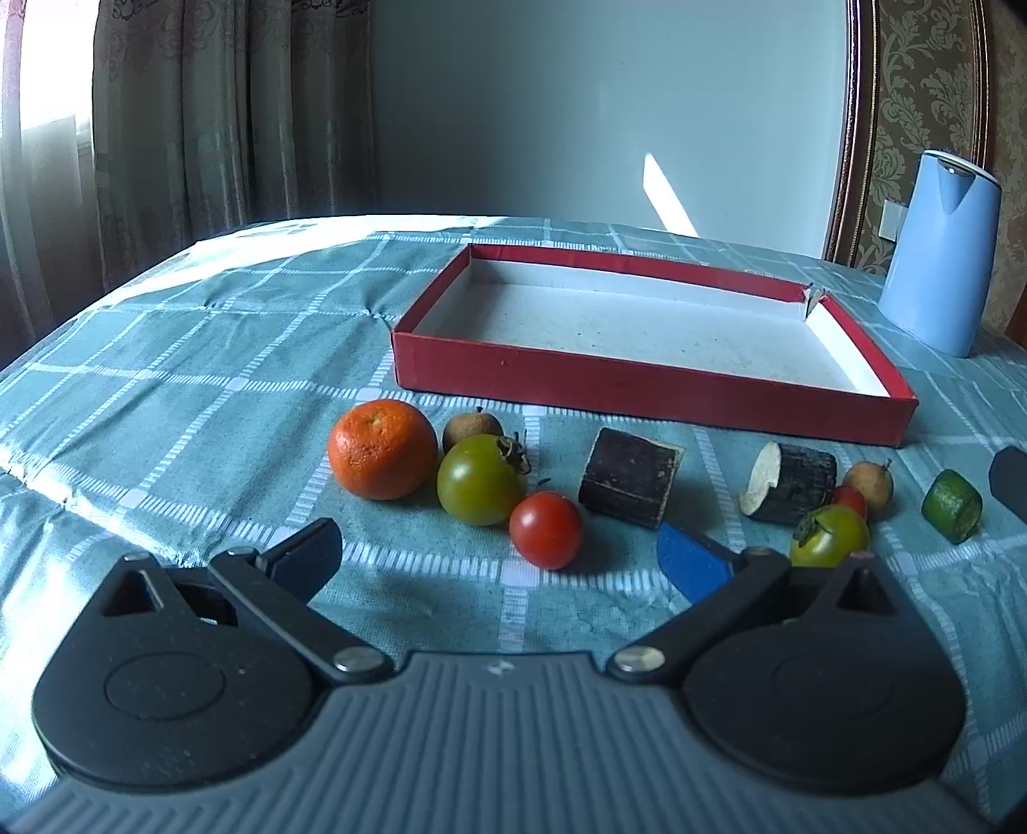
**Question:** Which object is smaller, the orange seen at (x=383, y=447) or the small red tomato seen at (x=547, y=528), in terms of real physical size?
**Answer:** the small red tomato

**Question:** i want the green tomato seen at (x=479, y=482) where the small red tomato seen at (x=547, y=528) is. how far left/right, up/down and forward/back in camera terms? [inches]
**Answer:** right 0.9 inches, down 0.6 inches, back 0.4 inches

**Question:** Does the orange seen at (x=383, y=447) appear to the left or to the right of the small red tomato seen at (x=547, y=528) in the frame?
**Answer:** left

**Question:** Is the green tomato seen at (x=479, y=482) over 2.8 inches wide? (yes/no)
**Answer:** no

